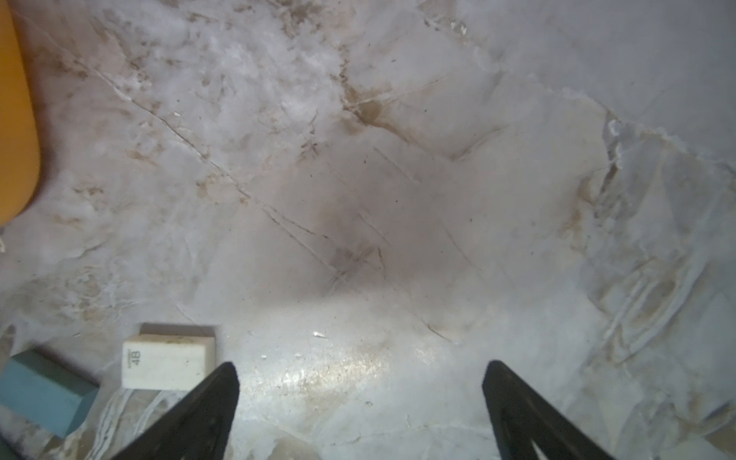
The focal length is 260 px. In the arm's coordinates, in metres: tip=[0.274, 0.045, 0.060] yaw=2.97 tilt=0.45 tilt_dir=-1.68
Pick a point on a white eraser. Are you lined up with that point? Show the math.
White eraser: pixel (166, 362)
Where the gripper would land: (366, 326)
Error right in the picture ≈ -0.104 m
Error up in the picture ≈ -0.015 m
Picture right, in the arm's axes = (cos(yaw), sin(yaw)) = (cos(2.97), sin(2.97)) = (-0.985, 0.171)
Picture up, in the arm's axes = (-sin(yaw), cos(yaw)) = (-0.171, -0.985)
Move = error right × picture right + error up × picture up = -0.104 × (-0.985, 0.171) + (-0.015) × (-0.171, -0.985) = (0.105, -0.003) m
New position = tip + move = (0.274, 0.045) + (0.105, -0.003) = (0.379, 0.042) m
Length of the move = √(0.105² + (-0.003)²) = 0.105 m
Lined up (within 0.02 m)? 0.105 ≥ 0.02, so no
